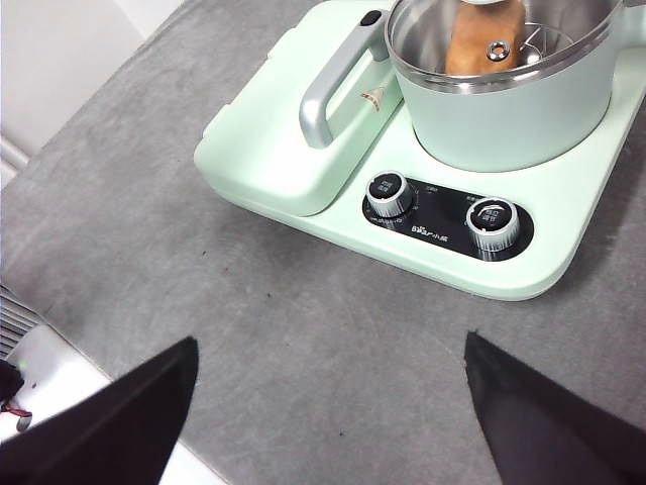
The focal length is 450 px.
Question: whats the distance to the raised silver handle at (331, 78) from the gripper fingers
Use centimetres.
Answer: Around 30.2 cm, I'd say.

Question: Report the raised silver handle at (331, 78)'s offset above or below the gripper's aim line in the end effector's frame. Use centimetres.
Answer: It's 6.1 cm up in the gripper's frame.

